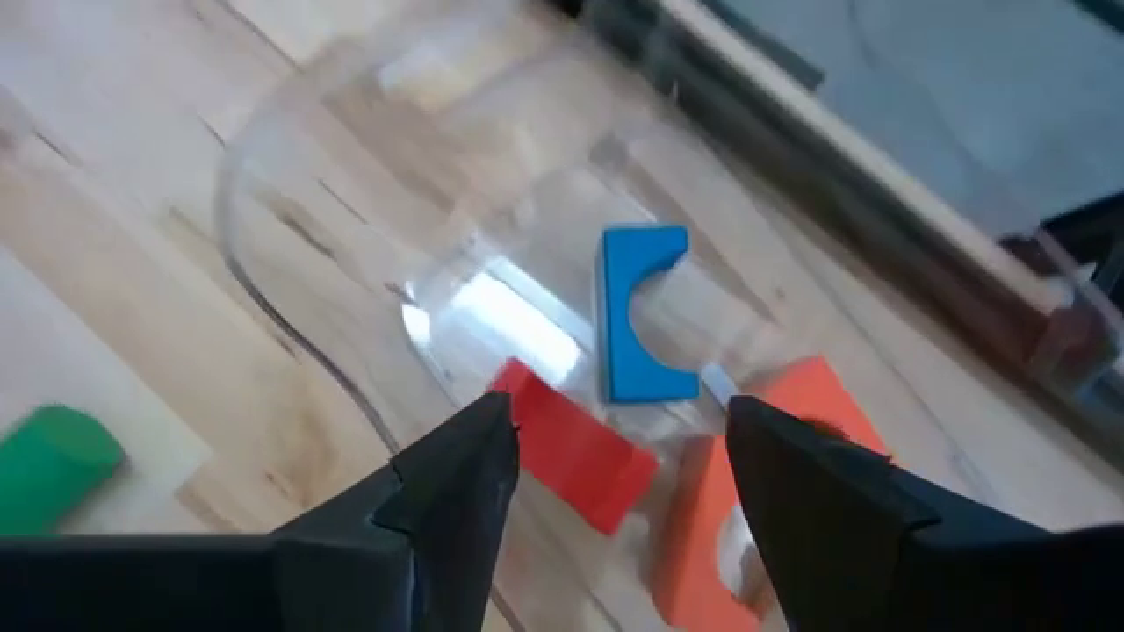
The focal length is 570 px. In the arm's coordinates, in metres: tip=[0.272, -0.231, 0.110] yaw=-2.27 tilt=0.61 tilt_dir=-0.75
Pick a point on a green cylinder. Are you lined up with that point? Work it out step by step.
Green cylinder: pixel (57, 446)
Where the gripper would land if it went straight down: (592, 435)
Gap right in the picture ≈ -0.175 m
Gap up in the picture ≈ -0.006 m
Picture right, in the arm's axes = (cos(yaw), sin(yaw)) = (cos(-2.27), sin(-2.27)) = (-0.644, -0.765)
Picture up, in the arm's axes = (-sin(yaw), cos(yaw)) = (0.765, -0.644)
Move = gap right × picture right + gap up × picture up = -0.175 × (-0.644, -0.765) + (-0.006) × (0.765, -0.644) = (0.108, 0.138) m
Goal = tip + move = (0.272, -0.231) + (0.108, 0.138) = (0.380, -0.093) m
Distance to move = √(0.108² + 0.138²) = 0.175 m
Lined up (within 0.02 m)? 0.175 ≥ 0.02, so no
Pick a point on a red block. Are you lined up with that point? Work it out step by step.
Red block: pixel (571, 446)
Where the gripper would land if it went straight down: (592, 435)
Gap right in the picture ≈ -0.006 m
Gap up in the picture ≈ -0.004 m
Picture right, in the arm's axes = (cos(yaw), sin(yaw)) = (cos(-2.27), sin(-2.27)) = (-0.644, -0.765)
Picture up, in the arm's axes = (-sin(yaw), cos(yaw)) = (0.765, -0.644)
Move = gap right × picture right + gap up × picture up = -0.006 × (-0.644, -0.765) + (-0.004) × (0.765, -0.644) = (0.001, 0.007) m
Goal = tip + move = (0.272, -0.231) + (0.001, 0.007) = (0.273, -0.224) m
Distance to move = √(0.001² + 0.007²) = 0.007 m
Lined up (within 0.02 m)? 0.007 < 0.02, so yes
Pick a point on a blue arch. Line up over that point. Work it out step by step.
Blue arch: pixel (622, 334)
Where the gripper would land if it went straight down: (592, 435)
Gap right in the picture ≈ 0.011 m
Gap up in the picture ≈ 0.034 m
Picture right, in the arm's axes = (cos(yaw), sin(yaw)) = (cos(-2.27), sin(-2.27)) = (-0.644, -0.765)
Picture up, in the arm's axes = (-sin(yaw), cos(yaw)) = (0.765, -0.644)
Move = gap right × picture right + gap up × picture up = 0.011 × (-0.644, -0.765) + 0.034 × (0.765, -0.644) = (0.019, -0.030) m
Goal = tip + move = (0.272, -0.231) + (0.019, -0.030) = (0.291, -0.261) m
Distance to move = √(0.019² + (-0.030)²) = 0.036 m
Lined up before moving (within 0.02 m)? 0.036 ≥ 0.02, so no
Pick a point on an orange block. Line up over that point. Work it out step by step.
Orange block: pixel (701, 527)
Where the gripper would land if it went straight down: (592, 435)
Gap right in the picture ≈ 0.035 m
Gap up in the picture ≈ -0.029 m
Picture right, in the arm's axes = (cos(yaw), sin(yaw)) = (cos(-2.27), sin(-2.27)) = (-0.644, -0.765)
Picture up, in the arm's axes = (-sin(yaw), cos(yaw)) = (0.765, -0.644)
Move = gap right × picture right + gap up × picture up = 0.035 × (-0.644, -0.765) + (-0.029) × (0.765, -0.644) = (-0.045, -0.008) m
Goal = tip + move = (0.272, -0.231) + (-0.045, -0.008) = (0.227, -0.239) m
Distance to move = √((-0.045)² + (-0.008)²) = 0.046 m
Lined up before moving (within 0.02 m)? 0.046 ≥ 0.02, so no
